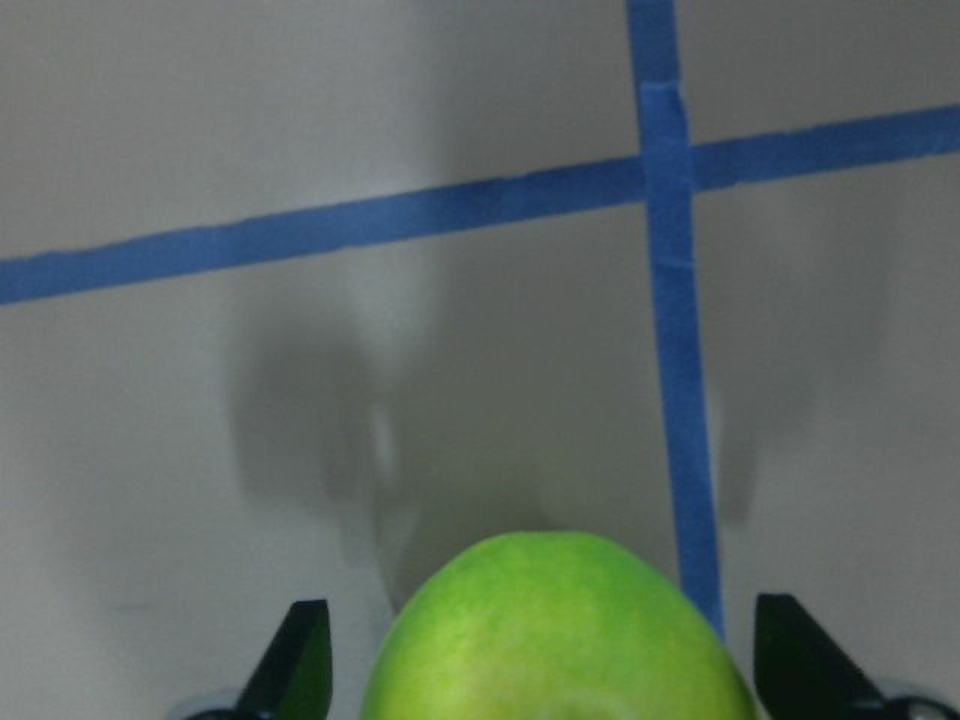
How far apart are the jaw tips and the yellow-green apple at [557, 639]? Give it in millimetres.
33
